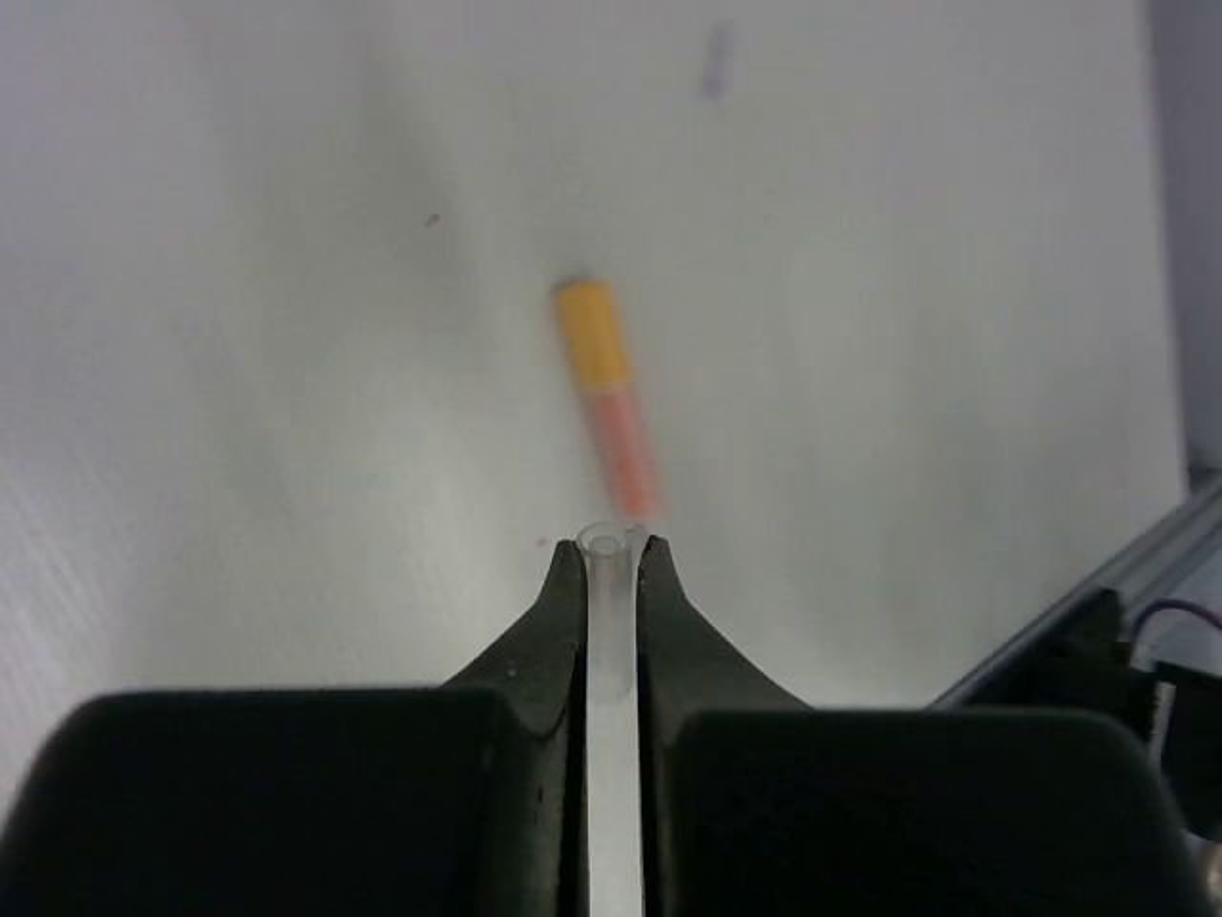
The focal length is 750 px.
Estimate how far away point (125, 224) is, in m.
0.237
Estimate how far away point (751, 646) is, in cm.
38.8
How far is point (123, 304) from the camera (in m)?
0.239
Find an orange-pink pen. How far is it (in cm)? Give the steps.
Position in the image: (587, 304)
Opposite edges: (580, 281), (640, 519)
Apparent size = √((640 − 580)² + (519 − 281)²) = 245 px
Real size ≈ 10.9 cm
Depth = focal length × real size / apparent size = 750 × 10.9 / 245 = 33.4 cm
